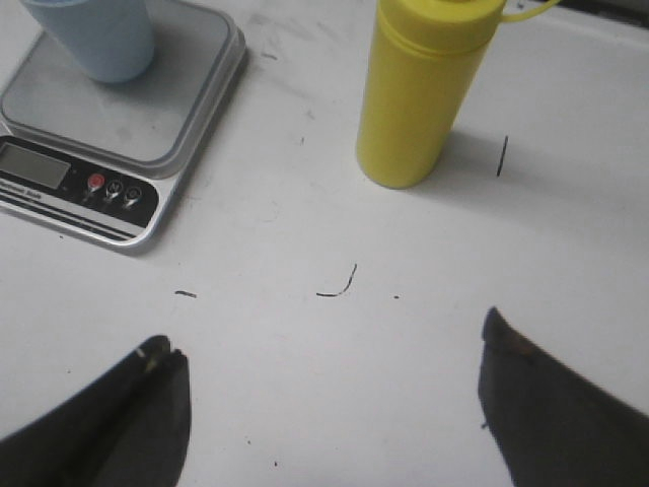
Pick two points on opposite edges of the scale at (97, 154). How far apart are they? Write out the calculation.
Real size ≈ 14.6 cm
Edge pixels: (22, 62), (194, 153)
Apparent size = √((194 - 22)² + (153 - 62)²) = 195 px
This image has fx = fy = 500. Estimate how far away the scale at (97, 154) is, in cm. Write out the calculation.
Distance from the camera = focal length · real size / apparent size = 500 · 14.6 / 195 = 37.4 cm
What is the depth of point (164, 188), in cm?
35.6
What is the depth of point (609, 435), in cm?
7.0
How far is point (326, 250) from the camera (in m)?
0.36
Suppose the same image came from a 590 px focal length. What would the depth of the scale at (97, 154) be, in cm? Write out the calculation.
Distance from the camera = focal length · real size / apparent size = 590 · 14.6 / 195 = 44.2 cm
